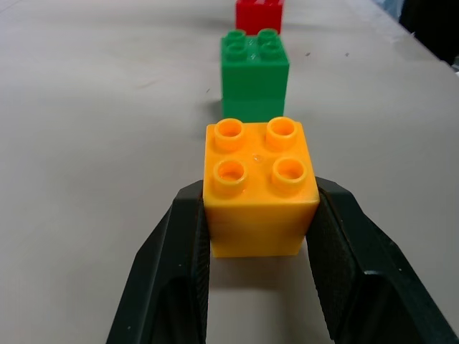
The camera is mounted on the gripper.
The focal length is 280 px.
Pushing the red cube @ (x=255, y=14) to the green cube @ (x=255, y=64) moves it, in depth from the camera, closer
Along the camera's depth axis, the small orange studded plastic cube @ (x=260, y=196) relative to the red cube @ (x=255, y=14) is closer.
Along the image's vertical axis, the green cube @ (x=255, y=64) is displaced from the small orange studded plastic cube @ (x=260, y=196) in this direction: up.
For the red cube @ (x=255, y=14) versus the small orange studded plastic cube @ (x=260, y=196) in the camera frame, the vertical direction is up.
